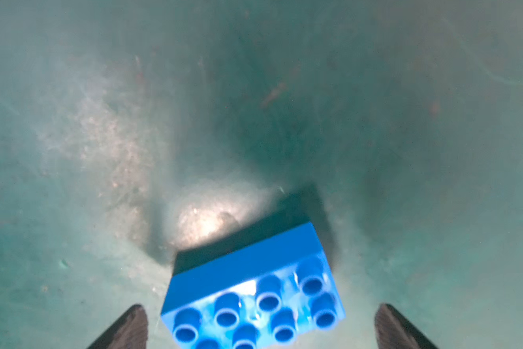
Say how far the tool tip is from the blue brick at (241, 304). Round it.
The gap between the jaw tips and the blue brick at (241, 304) is about 1 cm.
